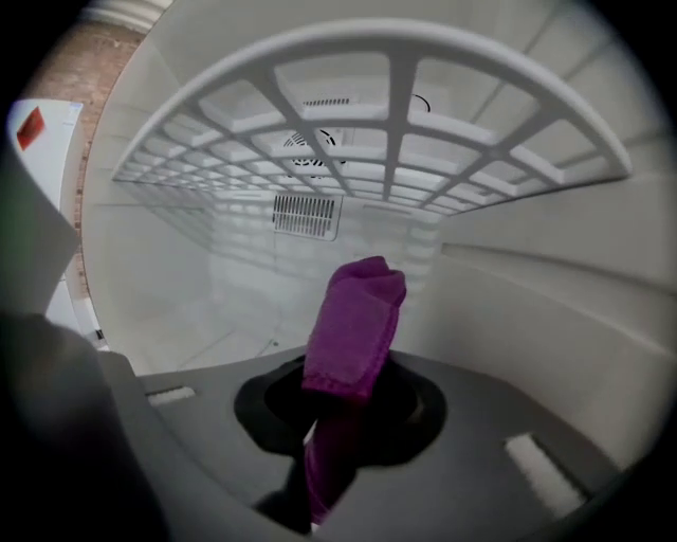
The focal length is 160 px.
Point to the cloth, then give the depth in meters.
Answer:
(355,313), 0.086 meters

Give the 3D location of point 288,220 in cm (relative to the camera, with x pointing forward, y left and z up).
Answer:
(20.1, 7.1, 6.3)

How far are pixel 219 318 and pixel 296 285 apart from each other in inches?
6.35

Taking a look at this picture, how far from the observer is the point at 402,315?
178 mm

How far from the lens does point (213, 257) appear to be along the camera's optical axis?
24.2 cm

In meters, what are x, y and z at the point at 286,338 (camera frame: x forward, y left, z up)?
(0.218, 0.082, -0.103)

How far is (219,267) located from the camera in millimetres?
242

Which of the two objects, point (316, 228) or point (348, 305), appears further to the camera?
point (316, 228)

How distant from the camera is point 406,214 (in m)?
0.166

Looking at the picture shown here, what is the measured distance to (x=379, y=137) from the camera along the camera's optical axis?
0.468ft

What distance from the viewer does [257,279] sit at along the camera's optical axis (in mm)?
228

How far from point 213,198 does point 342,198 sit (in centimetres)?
22.2

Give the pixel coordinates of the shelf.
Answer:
(391,118)

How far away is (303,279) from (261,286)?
2.89 inches

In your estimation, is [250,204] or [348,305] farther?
[250,204]

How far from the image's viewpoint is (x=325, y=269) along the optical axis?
19.9 centimetres

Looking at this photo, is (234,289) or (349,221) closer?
(349,221)

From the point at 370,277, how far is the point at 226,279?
0.259m

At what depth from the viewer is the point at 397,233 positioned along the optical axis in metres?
0.171
